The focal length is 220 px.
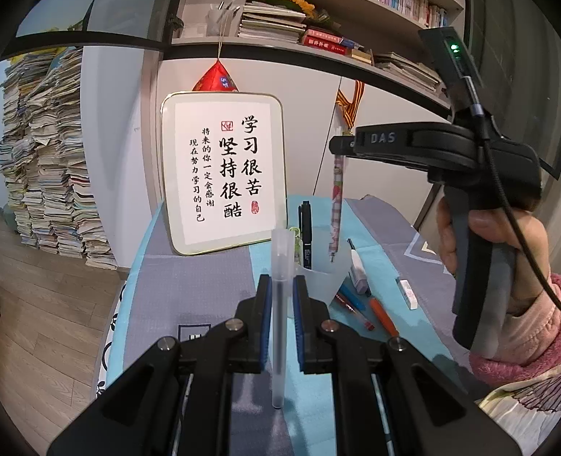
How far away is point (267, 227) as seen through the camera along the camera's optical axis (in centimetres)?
36.4

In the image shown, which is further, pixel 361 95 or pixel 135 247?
pixel 135 247

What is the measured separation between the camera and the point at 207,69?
1.493 feet

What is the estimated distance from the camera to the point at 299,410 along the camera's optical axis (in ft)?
0.544

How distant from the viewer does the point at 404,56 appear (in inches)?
25.78

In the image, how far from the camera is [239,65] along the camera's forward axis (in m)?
0.464

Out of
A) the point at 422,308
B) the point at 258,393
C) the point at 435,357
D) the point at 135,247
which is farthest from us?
the point at 135,247

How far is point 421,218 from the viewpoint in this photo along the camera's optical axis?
91.5 cm

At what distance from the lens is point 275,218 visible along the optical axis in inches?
14.49

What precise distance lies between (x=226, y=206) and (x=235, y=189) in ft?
0.094

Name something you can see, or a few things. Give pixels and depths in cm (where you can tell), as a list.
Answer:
- translucent capped pen (278, 316): 12.1 cm
- worktop (197, 279): 28.2 cm
- white corrector (358, 272): 31.7 cm
- green-tipped pen (296, 243)
- framed calligraphy board (224, 174): 31.3 cm

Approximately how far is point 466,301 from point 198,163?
33.6cm

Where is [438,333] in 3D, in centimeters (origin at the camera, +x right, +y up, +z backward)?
(24.5, -16.5, -25.1)

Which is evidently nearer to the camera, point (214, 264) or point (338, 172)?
point (338, 172)

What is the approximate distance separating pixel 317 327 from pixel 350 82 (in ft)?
2.216

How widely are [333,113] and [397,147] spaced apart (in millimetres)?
576

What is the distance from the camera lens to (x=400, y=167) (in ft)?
2.377

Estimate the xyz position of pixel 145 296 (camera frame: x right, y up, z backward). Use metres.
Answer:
(-0.175, -0.089, -0.240)
